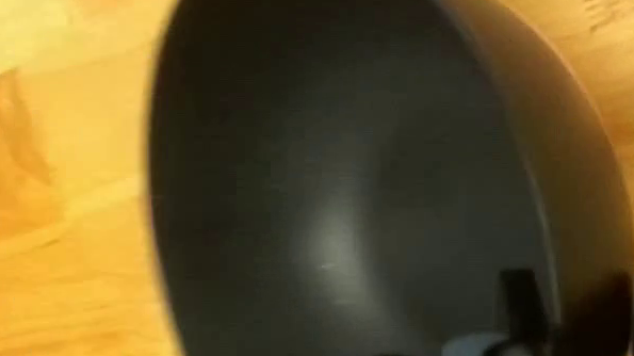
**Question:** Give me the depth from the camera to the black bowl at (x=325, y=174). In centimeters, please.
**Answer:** Approx. 26.8 cm

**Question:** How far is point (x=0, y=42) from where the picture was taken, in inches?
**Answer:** Approx. 16.6 in

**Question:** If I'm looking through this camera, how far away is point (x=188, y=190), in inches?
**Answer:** Approx. 10.4 in

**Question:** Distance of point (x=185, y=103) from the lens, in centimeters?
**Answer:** Approx. 25.5 cm

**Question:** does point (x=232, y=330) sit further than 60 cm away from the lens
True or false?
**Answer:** False

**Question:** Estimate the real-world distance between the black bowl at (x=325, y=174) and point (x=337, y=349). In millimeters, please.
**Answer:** Approx. 60 mm

